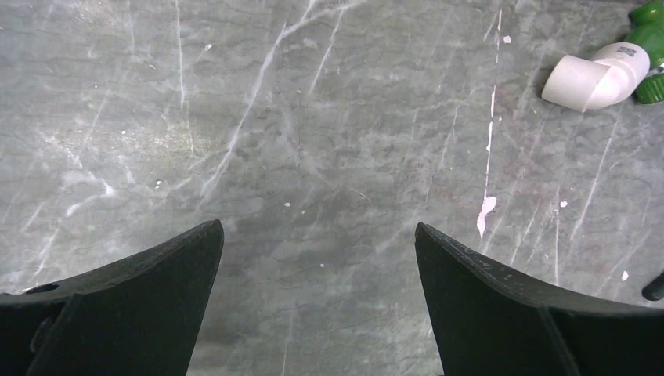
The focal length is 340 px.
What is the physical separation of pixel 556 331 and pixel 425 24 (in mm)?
223

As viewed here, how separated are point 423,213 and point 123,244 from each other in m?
0.18

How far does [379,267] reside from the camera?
0.23 metres

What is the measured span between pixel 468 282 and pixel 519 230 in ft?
0.67

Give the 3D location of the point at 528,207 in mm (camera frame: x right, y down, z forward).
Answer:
(158, 14, 268)

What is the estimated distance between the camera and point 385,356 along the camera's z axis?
0.23m

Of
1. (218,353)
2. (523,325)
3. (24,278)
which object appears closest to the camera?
(523,325)

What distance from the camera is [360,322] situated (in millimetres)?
223

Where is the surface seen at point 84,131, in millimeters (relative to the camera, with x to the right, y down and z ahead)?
(-125, -29, 169)

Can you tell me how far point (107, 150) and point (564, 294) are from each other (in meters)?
0.20

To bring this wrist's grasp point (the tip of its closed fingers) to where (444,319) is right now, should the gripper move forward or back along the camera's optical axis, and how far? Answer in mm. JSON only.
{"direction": "back", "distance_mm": 35}

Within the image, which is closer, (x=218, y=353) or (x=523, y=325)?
(x=523, y=325)

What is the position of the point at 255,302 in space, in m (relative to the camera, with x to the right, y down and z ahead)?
(-0.045, 0.067, 0.201)

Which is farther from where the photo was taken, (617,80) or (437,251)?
(617,80)

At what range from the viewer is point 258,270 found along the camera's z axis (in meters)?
0.20

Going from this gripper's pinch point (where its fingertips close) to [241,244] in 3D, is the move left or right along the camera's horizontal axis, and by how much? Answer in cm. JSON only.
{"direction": "left", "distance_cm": 4.6}

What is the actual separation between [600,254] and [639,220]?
0.194 feet

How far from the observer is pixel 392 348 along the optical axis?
23.2 cm

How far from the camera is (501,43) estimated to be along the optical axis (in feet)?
0.83

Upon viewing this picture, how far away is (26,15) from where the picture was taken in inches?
6.29

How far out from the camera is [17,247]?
162 millimetres

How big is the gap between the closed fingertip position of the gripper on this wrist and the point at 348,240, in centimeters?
7.3

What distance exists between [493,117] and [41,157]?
282mm

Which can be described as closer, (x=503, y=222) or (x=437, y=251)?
(x=437, y=251)

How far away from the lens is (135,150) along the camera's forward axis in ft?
0.58

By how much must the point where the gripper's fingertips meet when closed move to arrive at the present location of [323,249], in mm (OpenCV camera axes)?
(1, 20, 64)

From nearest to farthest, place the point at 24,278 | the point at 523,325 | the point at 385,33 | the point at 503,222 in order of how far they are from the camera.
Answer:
1. the point at 523,325
2. the point at 24,278
3. the point at 385,33
4. the point at 503,222
